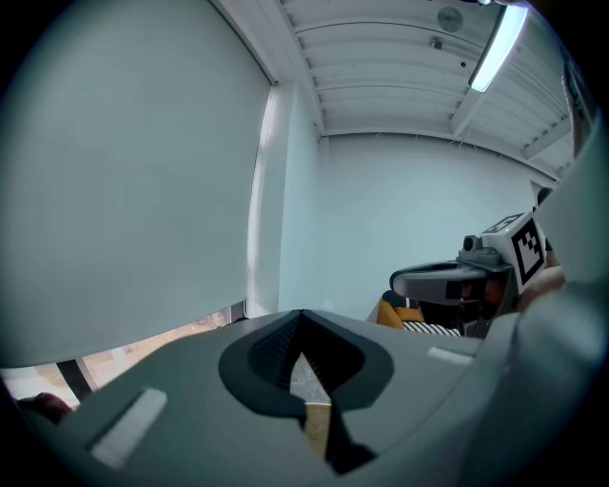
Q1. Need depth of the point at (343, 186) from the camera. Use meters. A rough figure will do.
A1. 1.69 m

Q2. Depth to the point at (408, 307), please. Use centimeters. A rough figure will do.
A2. 128 cm

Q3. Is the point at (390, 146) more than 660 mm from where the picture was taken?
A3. yes

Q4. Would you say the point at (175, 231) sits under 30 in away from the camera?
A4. yes

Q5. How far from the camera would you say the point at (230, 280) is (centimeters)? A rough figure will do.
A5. 68 cm

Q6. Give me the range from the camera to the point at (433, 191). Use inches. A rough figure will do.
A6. 55 in

